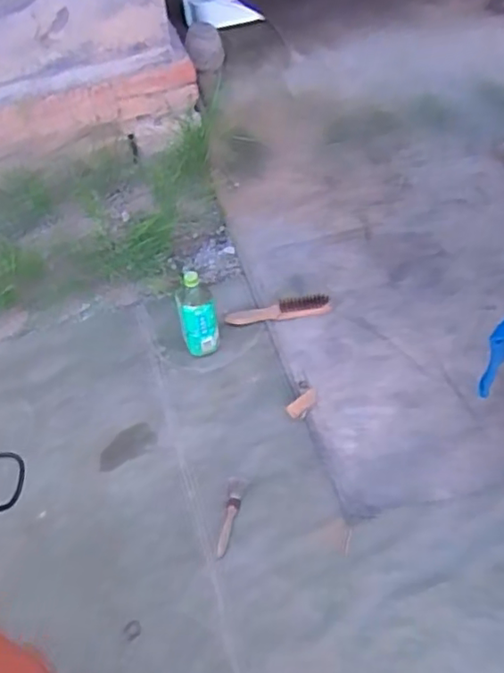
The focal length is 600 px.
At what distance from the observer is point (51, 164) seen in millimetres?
1846

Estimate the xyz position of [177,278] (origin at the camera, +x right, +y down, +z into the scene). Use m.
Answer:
(-0.193, -0.151, 1.556)

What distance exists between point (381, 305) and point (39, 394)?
0.835 meters

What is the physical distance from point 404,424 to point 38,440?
79.0 cm

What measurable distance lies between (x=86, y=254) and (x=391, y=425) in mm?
955

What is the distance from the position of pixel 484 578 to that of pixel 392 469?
0.241 meters

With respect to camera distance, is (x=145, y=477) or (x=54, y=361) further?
(x=54, y=361)

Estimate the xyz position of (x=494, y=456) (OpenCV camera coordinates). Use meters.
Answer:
(0.471, 0.232, 1.177)

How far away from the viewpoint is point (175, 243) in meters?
1.667

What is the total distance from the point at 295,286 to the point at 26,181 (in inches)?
37.70

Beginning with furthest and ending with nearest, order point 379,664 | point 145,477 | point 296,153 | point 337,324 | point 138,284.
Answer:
1. point 296,153
2. point 138,284
3. point 337,324
4. point 145,477
5. point 379,664

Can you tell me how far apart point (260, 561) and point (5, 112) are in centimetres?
148.5

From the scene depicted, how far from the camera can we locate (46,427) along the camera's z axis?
1353 millimetres

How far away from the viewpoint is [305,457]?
121.9 centimetres

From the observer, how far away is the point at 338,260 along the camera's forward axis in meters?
1.521

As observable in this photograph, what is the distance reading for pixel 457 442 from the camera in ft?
3.926

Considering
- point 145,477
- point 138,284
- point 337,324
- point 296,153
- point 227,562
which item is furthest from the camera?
point 296,153

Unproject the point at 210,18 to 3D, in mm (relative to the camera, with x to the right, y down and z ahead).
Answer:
(-151, -1167, 2139)

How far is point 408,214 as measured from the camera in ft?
5.144

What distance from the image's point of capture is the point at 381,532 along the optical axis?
1115 mm

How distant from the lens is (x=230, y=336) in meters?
1.453

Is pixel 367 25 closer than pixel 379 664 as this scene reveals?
No

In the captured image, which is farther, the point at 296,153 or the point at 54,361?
the point at 296,153
